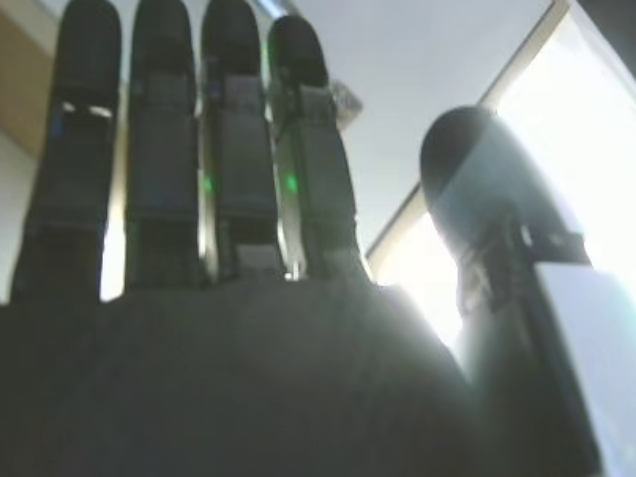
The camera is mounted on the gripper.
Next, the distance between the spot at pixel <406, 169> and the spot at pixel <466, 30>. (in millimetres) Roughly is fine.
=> 105 mm.
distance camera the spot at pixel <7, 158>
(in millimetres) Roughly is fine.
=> 359 mm.
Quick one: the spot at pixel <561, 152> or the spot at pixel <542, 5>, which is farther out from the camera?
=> The spot at pixel <561, 152>.
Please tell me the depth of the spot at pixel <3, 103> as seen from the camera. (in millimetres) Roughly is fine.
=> 300 mm.
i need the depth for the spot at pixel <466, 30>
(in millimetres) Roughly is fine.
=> 303 mm.
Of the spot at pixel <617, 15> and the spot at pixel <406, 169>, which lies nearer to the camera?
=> The spot at pixel <406, 169>.
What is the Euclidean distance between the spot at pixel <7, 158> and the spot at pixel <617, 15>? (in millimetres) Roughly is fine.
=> 865 mm.
